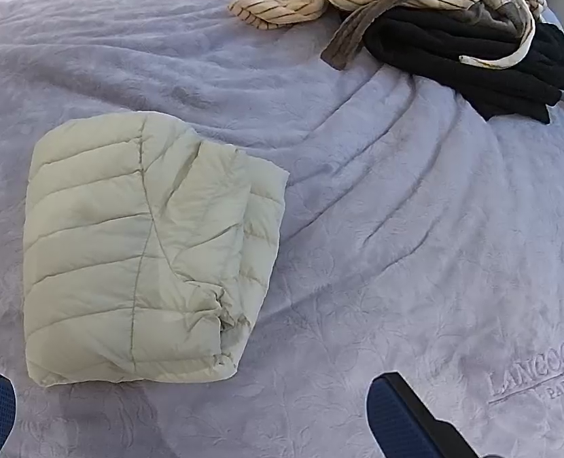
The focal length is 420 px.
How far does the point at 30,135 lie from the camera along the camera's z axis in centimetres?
50.9

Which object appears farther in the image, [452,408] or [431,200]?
[431,200]

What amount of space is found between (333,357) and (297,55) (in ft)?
1.556

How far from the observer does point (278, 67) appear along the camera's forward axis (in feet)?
2.014

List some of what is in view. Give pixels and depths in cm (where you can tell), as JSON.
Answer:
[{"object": "cream quilted puffer jacket", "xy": [147, 250]}, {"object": "lilac bedspread", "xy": [437, 217], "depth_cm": 46.0}, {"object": "black garment", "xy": [450, 66], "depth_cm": 53.6}]

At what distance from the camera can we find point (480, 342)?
15.94 inches

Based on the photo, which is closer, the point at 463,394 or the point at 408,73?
the point at 463,394

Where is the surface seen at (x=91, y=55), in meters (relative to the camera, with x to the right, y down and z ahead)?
(-0.302, -0.298, 0.600)

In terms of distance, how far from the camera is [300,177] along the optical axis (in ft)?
1.536

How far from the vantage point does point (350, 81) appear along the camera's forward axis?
1.951ft

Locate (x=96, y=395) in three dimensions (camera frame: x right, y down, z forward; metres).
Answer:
(-0.162, 0.151, 0.325)

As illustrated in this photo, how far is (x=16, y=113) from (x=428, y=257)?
0.611 meters

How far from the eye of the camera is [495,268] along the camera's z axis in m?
0.433

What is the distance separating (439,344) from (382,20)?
0.432 m

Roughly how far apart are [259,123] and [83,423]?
414 millimetres

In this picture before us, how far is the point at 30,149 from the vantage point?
19.46 inches

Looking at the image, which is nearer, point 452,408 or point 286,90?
point 452,408

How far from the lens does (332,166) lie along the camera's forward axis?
1.566 ft
